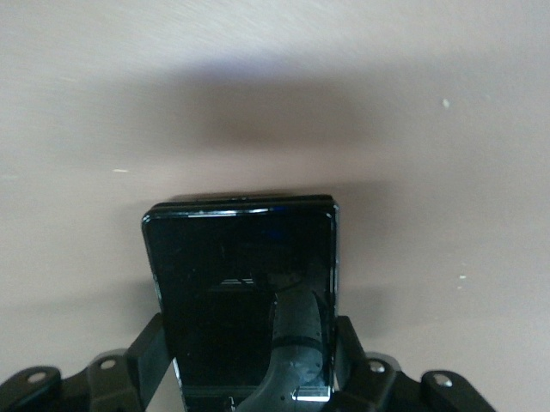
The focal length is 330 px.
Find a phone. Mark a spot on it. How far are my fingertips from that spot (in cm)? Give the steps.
Where the fingertips would meet: at (255, 328), depth: about 16.4 cm
Phone: at (245, 275), depth: about 12.7 cm
Forward = object depth - fingertip depth = 12.7 - 16.4 = -3.7 cm
Right of the fingertips: about -0.1 cm
Down from the fingertips: about -3.4 cm
Straight-line distance = sqrt(forward^2 + right^2 + down^2) = sqrt((-3.7)^2 + (-0.1)^2 + (-3.4)^2) = 5.0 cm
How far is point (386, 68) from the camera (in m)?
0.12
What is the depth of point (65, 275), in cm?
14.9
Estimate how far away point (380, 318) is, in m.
0.16
